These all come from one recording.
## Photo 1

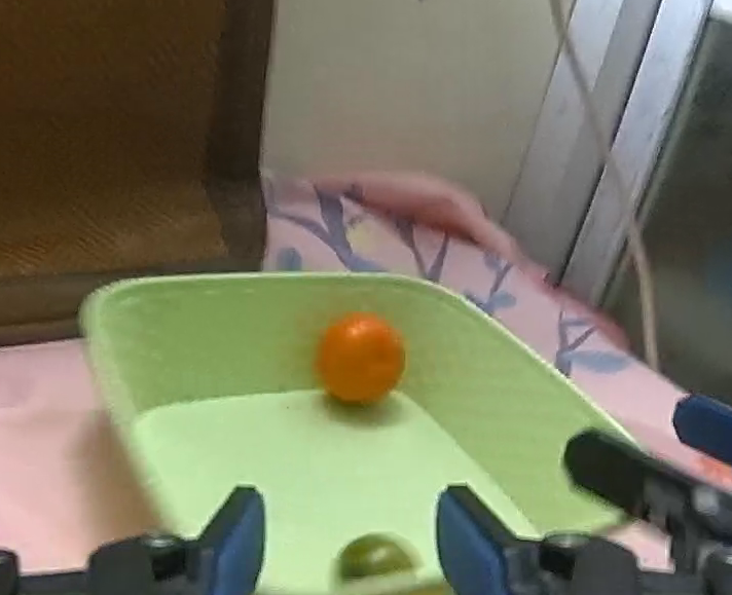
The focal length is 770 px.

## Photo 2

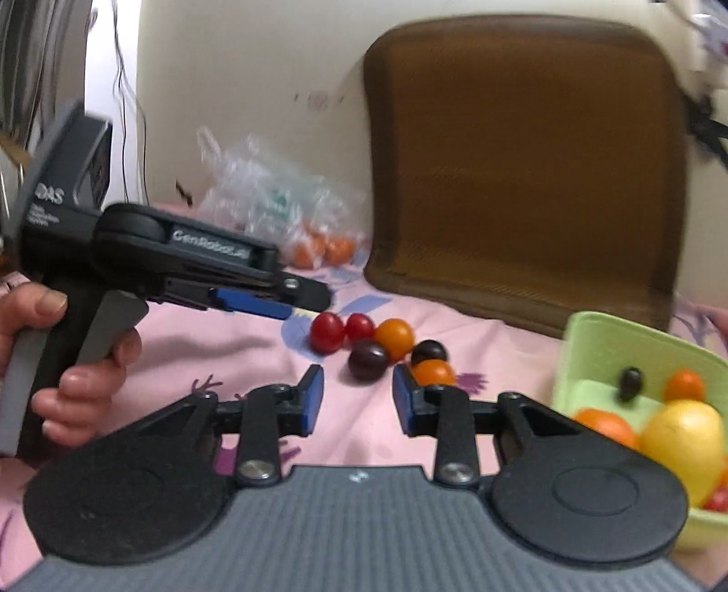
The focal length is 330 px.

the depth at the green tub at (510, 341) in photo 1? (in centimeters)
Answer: Roughly 33.2 centimeters from the viewpoint.
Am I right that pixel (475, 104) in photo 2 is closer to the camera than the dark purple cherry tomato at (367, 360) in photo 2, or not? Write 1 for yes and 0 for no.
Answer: 0
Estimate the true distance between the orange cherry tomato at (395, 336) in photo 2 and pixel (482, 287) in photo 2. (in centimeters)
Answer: Somewhere around 17.0 centimeters.
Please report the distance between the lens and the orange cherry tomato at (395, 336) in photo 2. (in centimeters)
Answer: 24.2 centimeters from the camera.
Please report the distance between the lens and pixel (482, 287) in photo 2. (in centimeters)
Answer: 36.3 centimeters.
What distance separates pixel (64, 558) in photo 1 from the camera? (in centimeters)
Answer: Roughly 22.6 centimeters from the viewpoint.
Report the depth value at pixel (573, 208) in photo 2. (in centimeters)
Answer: Roughly 30.7 centimeters from the viewpoint.
